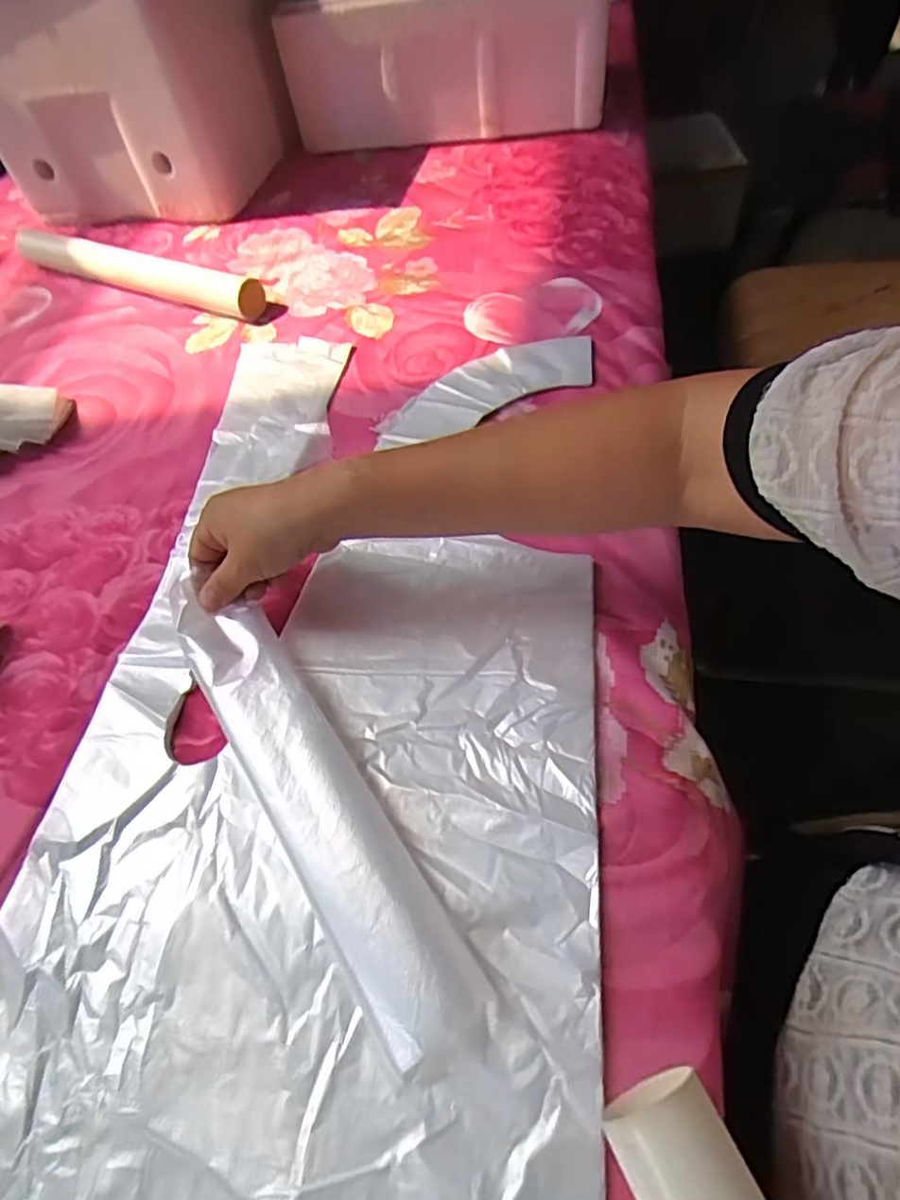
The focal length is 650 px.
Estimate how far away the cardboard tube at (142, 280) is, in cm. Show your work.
Edges: (15, 246), (267, 304)
Physical size ≈ 28.0 cm
Size in the image = √((267 - 15)² + (304 - 246)²) = 259 px
Distance from the camera = focal length × physical size / size in the image = 650 × 28.0 / 259 = 70.3 cm
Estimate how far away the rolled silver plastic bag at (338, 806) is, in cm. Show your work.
Edges: (189, 574), (447, 1057)
Physical size ≈ 29.2 cm
Size in the image = √((447 - 189)² + (1057 - 574)²) = 548 px
Distance from the camera = focal length × physical size / size in the image = 650 × 29.2 / 548 = 34.6 cm
